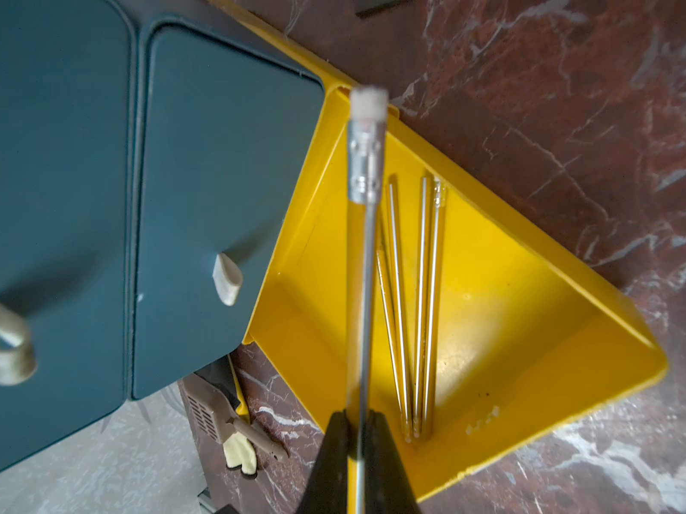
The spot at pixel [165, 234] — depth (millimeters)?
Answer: 123 mm
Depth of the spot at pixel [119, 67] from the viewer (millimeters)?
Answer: 85 mm
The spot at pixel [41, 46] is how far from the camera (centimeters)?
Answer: 7.3 cm
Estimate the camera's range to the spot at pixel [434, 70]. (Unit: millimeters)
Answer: 176 mm
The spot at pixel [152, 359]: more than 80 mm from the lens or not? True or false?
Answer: true
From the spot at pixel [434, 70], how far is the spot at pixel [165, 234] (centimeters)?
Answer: 17.1 cm
